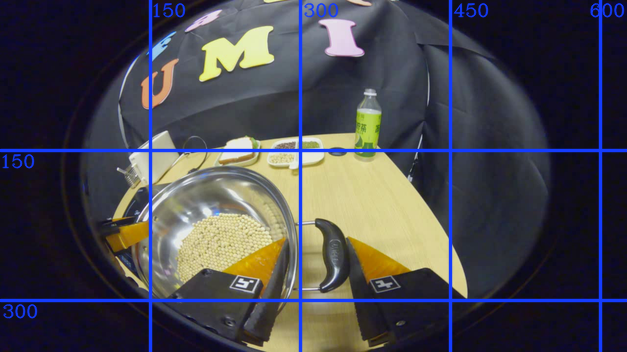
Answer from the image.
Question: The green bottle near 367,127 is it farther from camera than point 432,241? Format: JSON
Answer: {"value": true}

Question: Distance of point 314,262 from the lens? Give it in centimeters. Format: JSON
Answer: {"value_cm": 20.1}

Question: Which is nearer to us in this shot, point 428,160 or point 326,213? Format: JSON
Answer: {"value": "point 326,213"}

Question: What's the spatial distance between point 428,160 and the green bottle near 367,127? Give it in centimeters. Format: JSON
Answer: {"value_cm": 60.2}

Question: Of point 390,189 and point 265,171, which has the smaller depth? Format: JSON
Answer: {"value": "point 390,189"}

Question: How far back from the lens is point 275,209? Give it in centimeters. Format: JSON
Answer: {"value_cm": 17.9}

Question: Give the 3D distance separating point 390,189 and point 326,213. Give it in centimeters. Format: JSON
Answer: {"value_cm": 15.6}

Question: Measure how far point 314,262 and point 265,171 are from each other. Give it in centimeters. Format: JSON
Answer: {"value_cm": 28.9}

